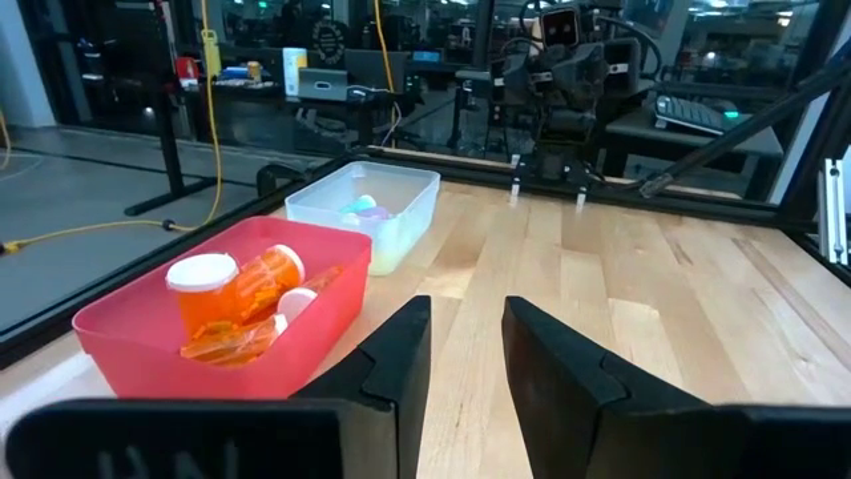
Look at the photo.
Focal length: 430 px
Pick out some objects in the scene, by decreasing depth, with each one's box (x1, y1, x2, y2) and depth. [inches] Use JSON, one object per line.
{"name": "yellow bottle", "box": [202, 29, 222, 76], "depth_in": 103.4}
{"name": "black monitor", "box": [344, 49, 410, 93], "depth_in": 101.0}
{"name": "black monitor", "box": [97, 0, 174, 88], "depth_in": 90.3}
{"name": "gray box", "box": [299, 68, 348, 101], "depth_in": 89.1}
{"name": "black keyboard", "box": [656, 96, 731, 134], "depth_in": 42.8}
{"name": "clear plastic bin", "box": [286, 162, 440, 275], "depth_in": 24.0}
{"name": "orange pill bottle", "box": [233, 245, 304, 325], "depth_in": 14.6}
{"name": "orange pill bottle", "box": [277, 266, 343, 321], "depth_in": 13.3}
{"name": "orange pill bottle", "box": [166, 254, 239, 338], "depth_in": 12.1}
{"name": "red plastic bin", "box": [73, 217, 371, 399], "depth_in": 11.8}
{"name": "orange pill bottle", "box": [181, 314, 287, 367], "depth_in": 11.5}

